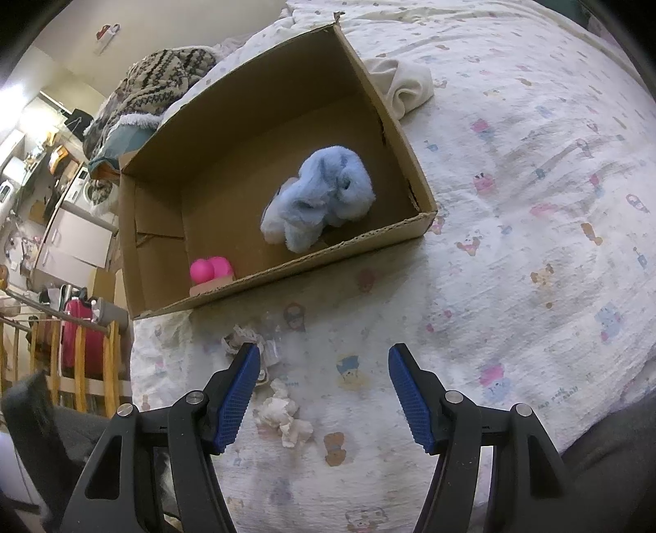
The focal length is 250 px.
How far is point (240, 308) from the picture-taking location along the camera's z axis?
246mm

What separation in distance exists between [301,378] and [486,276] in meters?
0.166

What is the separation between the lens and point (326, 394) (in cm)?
18.6

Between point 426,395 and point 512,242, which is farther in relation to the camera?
point 512,242

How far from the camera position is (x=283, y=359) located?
0.705 ft

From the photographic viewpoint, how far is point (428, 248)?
0.191 meters

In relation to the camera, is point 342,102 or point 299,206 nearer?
point 299,206

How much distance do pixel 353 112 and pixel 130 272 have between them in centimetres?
29.1

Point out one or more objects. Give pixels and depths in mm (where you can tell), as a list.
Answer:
- crumpled white tissue (283, 418): 154 mm
- folded cream cloth (406, 84): 198 mm
- fluffy light-blue toy (320, 201): 159 mm
- pink ball (211, 269): 250 mm
- open cardboard box (156, 230): 255 mm
- white sheet (533, 172)

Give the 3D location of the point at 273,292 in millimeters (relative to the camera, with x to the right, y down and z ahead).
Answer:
(-50, 8, 237)

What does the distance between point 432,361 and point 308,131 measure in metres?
0.250

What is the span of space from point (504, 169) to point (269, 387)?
30.2 cm

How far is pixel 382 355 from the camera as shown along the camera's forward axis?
0.175 metres

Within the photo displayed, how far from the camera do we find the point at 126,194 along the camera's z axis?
21.3 centimetres

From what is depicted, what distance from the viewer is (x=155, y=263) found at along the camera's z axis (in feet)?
0.810

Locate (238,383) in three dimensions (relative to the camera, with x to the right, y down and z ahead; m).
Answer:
(-0.034, 0.038, 0.088)

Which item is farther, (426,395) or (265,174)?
(265,174)

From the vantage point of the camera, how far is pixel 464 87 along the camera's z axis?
210 mm
